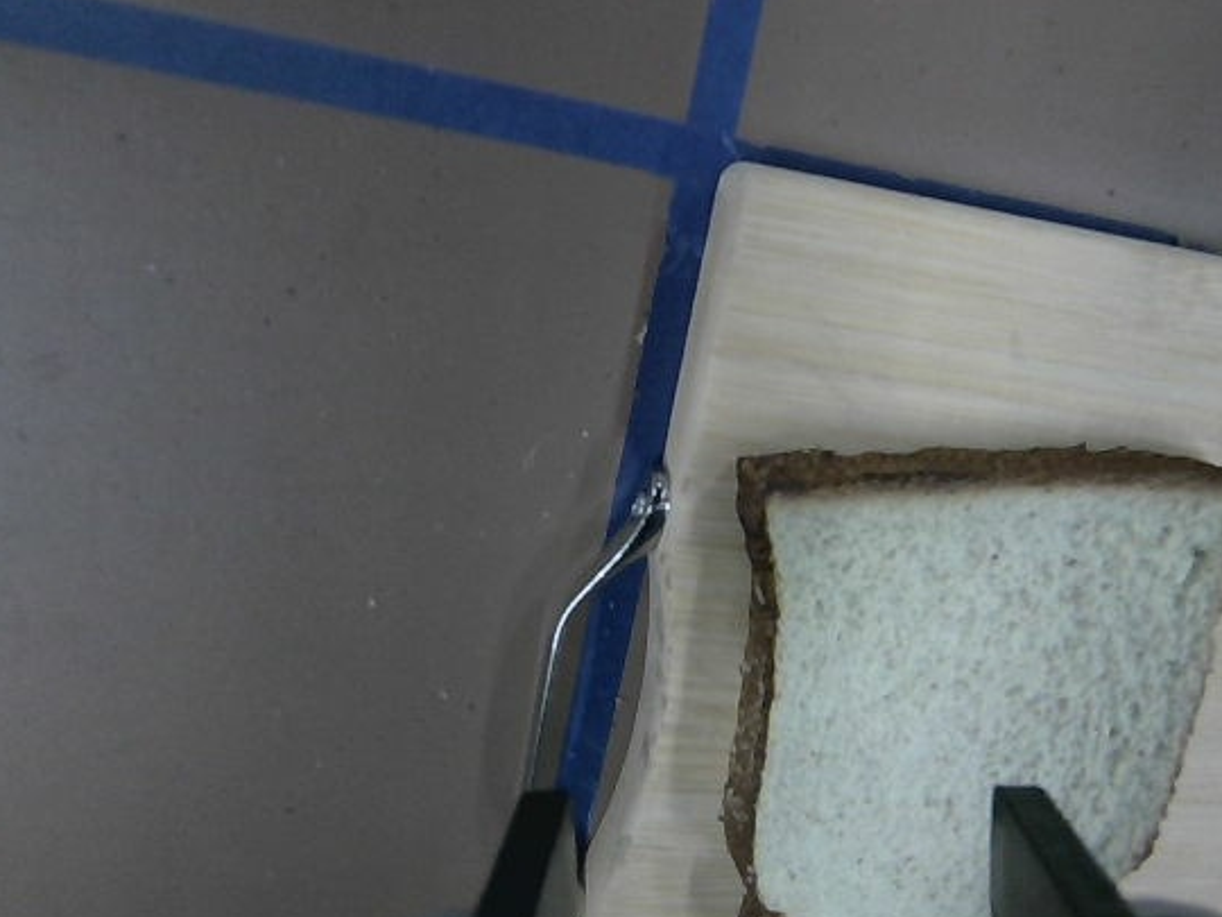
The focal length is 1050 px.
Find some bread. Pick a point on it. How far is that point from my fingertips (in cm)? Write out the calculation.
Where the fingertips would meet: pixel (778, 838), depth ≈ 16.0 cm
Bread: pixel (976, 619), depth ≈ 21.5 cm
Forward = object depth - fingertip depth = 21.5 - 16.0 = 5.5 cm
Right of the fingertips ≈ 4.4 cm
Down from the fingertips ≈ -2.5 cm
Straight-line distance = sqrt(forward^2 + right^2 + down^2) = sqrt(5.5^2 + 4.4^2 + (-2.5)^2) = 7.5 cm
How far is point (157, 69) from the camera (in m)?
0.176
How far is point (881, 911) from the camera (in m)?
0.233
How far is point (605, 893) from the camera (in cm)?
23.7
